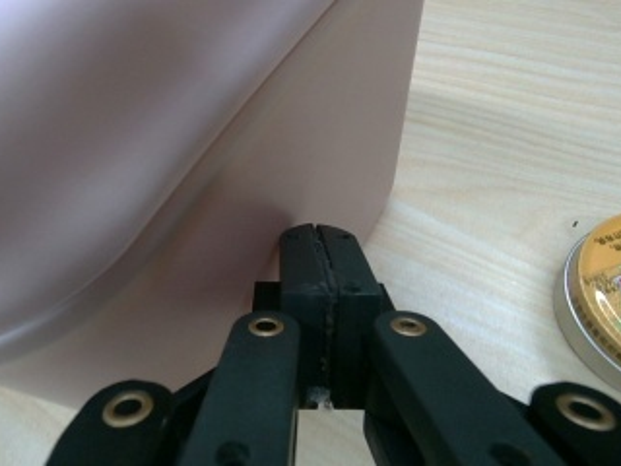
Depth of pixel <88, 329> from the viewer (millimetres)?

67 mm

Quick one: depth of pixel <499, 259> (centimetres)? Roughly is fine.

19 cm

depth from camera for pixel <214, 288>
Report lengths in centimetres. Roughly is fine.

9 cm

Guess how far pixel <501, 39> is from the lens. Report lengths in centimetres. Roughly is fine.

27 cm

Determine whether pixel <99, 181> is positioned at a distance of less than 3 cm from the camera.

no

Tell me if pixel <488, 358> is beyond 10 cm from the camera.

yes

